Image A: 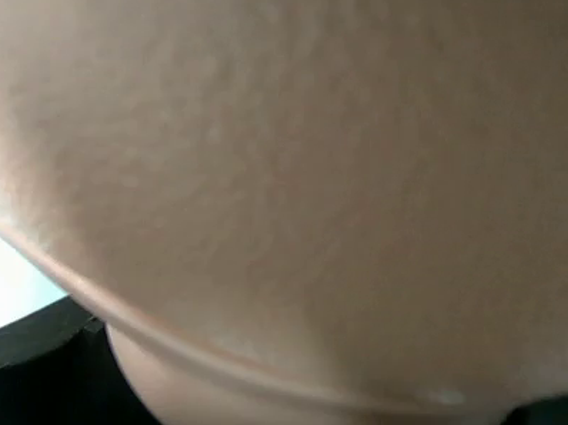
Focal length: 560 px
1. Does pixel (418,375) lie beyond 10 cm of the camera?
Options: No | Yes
No
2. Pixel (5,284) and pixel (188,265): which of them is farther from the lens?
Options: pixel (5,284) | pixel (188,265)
pixel (5,284)
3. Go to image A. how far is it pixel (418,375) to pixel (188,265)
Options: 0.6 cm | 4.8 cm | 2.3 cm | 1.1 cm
2.3 cm
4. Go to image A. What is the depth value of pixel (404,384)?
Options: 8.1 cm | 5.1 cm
5.1 cm
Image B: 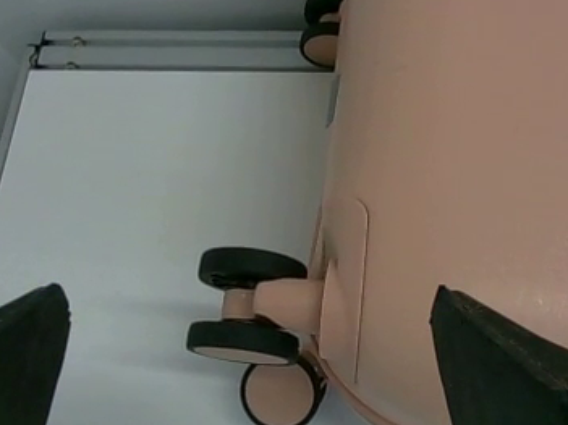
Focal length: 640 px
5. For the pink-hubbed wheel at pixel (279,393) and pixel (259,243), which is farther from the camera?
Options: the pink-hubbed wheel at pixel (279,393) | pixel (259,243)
pixel (259,243)
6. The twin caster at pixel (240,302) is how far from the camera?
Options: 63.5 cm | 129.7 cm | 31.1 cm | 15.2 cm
31.1 cm
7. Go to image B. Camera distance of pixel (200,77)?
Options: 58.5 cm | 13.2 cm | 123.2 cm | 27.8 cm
58.5 cm
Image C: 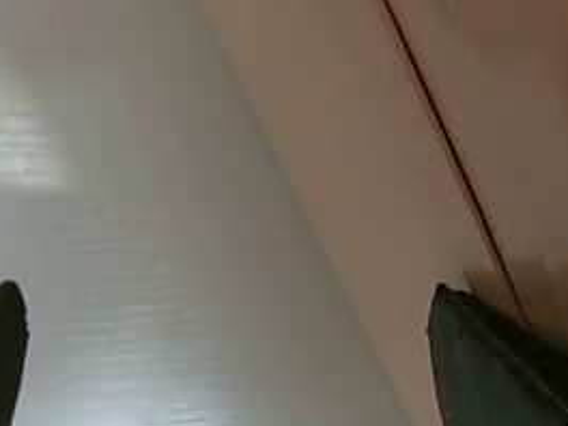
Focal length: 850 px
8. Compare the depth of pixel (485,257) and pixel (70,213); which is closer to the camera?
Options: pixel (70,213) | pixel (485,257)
pixel (485,257)
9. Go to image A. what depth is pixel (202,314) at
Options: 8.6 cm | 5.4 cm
5.4 cm
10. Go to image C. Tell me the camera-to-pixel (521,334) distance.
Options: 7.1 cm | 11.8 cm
11.8 cm
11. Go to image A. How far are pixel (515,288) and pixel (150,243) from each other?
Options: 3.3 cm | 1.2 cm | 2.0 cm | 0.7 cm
3.3 cm
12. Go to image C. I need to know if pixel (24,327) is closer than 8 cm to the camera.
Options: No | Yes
No
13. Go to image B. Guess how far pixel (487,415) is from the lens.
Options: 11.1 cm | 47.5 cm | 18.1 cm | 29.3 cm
11.1 cm
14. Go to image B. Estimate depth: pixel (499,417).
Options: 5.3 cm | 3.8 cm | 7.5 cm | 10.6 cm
10.6 cm
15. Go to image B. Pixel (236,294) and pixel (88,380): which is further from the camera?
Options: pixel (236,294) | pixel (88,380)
pixel (88,380)
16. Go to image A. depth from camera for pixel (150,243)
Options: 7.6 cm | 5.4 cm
5.4 cm
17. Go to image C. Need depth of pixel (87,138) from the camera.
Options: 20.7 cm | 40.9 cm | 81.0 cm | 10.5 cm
20.7 cm
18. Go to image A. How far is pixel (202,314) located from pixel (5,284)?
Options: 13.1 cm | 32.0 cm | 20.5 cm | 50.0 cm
50.0 cm
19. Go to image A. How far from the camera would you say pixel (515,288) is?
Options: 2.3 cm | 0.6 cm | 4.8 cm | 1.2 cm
4.8 cm
